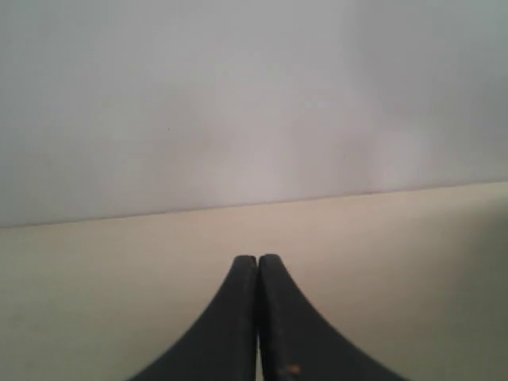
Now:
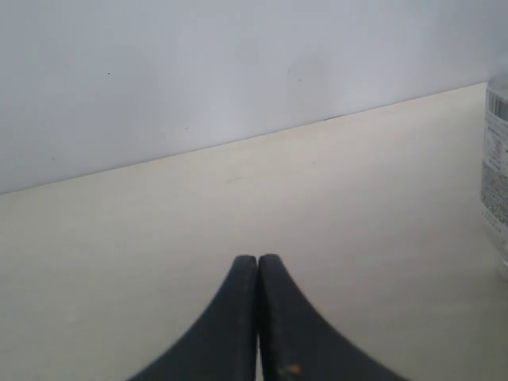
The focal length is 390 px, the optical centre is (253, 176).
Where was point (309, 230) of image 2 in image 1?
[347, 307]
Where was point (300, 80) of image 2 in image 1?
[347, 152]
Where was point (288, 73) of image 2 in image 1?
[336, 144]
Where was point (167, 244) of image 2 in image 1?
[205, 298]
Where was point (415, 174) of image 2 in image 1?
[457, 263]
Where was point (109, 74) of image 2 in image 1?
[171, 127]
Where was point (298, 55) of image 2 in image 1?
[348, 129]
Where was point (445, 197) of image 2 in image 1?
[487, 292]
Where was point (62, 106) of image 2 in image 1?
[124, 151]
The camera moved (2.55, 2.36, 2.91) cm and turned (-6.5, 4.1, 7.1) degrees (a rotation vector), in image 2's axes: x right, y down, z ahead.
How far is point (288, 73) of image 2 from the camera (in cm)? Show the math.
Same point in image 1: (336, 144)
Lens distortion: small
With the camera's turn undone = (336, 144) rotated by (6.5, -4.1, -7.1) degrees = (301, 91)
Disparity in y = 91 - 73 = 18 px
Pixels from centre = 91 - 176 = -85 px
Depth = (focal length * move down - pixels from centre * move ahead) / disparity = (390 * 2.36 - (-85) * 2.91) / 18 = (920.4 - (-247.35)) / 18 = 1167.75 / 18 = 64.9 cm
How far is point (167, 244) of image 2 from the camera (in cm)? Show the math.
Same point in image 1: (205, 298)
Lens distortion: small
With the camera's turn undone = (205, 298) rotated by (6.5, -4.1, -7.1) degrees = (191, 258)
Disparity in x = 191 - 167 = 24 px
Pixels from centre = 191 - 253 = -62 px
Depth = (focal length * move right - pixels from centre * move ahead) / disparity = (390 * 2.55 - (-62) * 2.91) / 24 = (994.5 - (-180.42)) / 24 = 1174.92 / 24 = 49.0 cm
